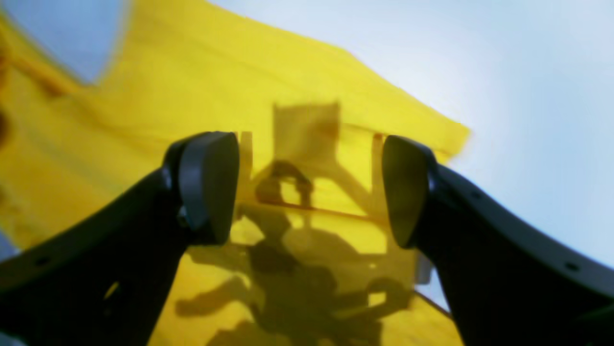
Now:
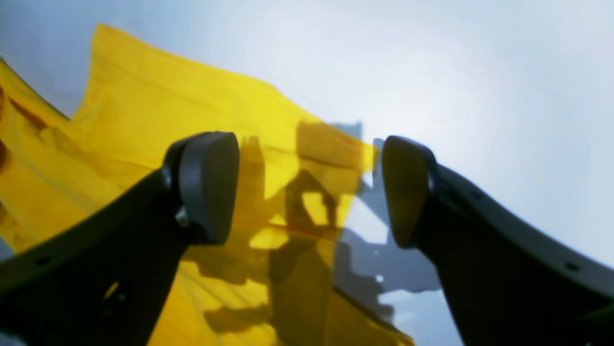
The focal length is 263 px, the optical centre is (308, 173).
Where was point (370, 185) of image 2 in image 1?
hidden
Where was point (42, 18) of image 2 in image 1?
out of view
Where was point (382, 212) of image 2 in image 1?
hidden
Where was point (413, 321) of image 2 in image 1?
hidden
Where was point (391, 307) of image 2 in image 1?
hidden
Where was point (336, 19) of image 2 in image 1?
out of view
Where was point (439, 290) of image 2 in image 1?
hidden
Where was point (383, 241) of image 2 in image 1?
hidden
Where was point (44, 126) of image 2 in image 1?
[61, 93]
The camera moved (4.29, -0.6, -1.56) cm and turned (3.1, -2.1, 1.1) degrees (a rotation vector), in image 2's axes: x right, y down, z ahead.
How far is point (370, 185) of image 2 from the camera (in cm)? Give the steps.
In image 1: hidden, so can't triangulate
Estimated depth: about 14.9 cm
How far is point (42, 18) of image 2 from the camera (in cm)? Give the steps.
In image 1: out of view, so can't triangulate
Estimated depth: about 18.6 cm
